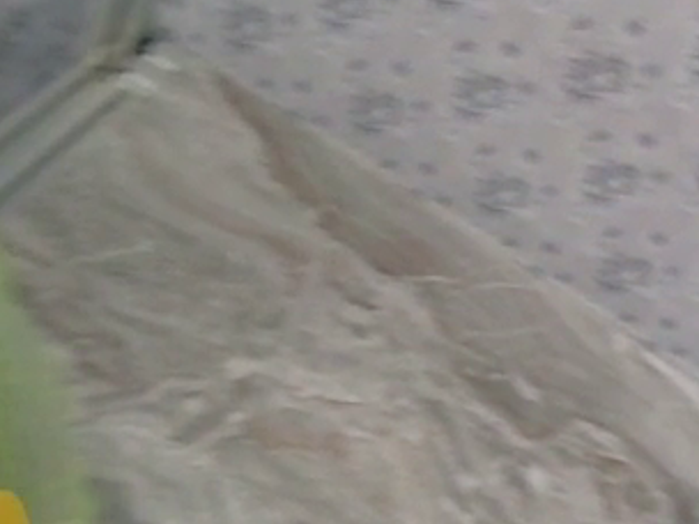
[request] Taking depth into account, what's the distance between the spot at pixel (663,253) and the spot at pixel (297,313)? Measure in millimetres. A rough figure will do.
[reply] approximately 284 mm
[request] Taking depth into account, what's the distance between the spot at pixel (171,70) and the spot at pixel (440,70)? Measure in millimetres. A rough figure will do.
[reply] approximately 199 mm
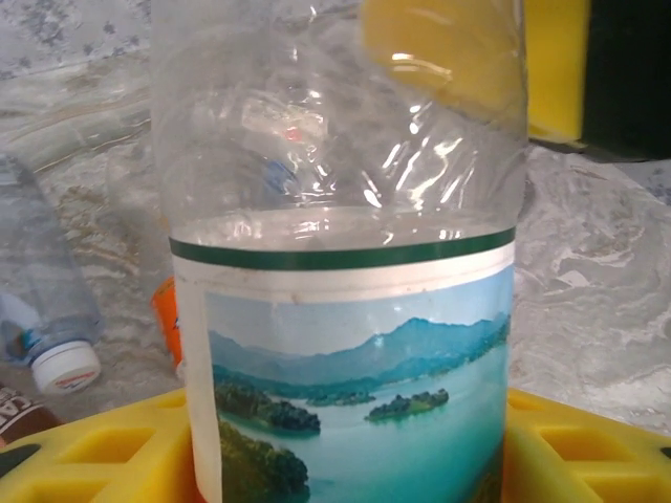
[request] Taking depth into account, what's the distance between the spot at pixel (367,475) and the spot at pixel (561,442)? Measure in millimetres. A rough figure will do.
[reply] approximately 38 mm
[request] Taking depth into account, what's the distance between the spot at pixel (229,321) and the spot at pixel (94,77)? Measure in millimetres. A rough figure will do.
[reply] approximately 482 mm
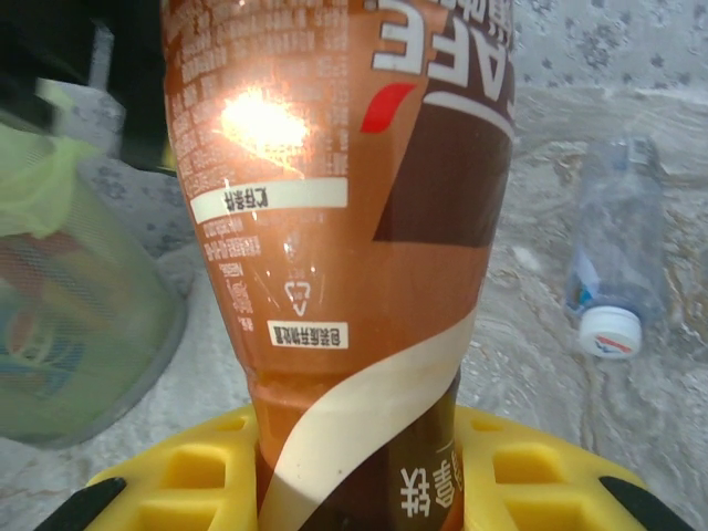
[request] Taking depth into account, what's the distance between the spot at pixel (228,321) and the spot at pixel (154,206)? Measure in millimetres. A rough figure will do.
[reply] approximately 635 mm
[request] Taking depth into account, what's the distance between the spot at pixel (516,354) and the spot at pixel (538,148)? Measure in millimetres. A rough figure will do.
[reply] approximately 241 mm
